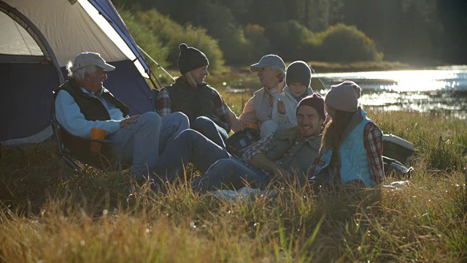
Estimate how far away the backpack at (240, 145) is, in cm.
542.0
